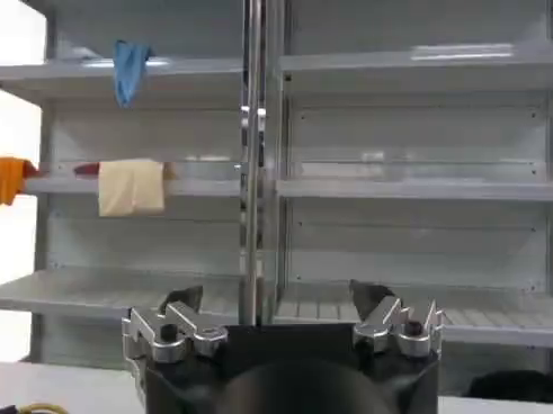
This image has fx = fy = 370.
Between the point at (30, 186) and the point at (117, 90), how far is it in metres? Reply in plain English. They're about 0.40 metres apart.
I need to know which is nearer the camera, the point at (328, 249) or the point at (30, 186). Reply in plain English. The point at (30, 186) is the nearer one.
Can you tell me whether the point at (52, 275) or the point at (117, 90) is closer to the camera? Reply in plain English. The point at (117, 90) is nearer.
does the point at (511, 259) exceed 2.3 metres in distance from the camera no
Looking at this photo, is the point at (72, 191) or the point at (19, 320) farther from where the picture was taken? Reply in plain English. The point at (19, 320), it's more distant.
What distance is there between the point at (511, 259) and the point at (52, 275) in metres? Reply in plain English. I get 1.65 metres.
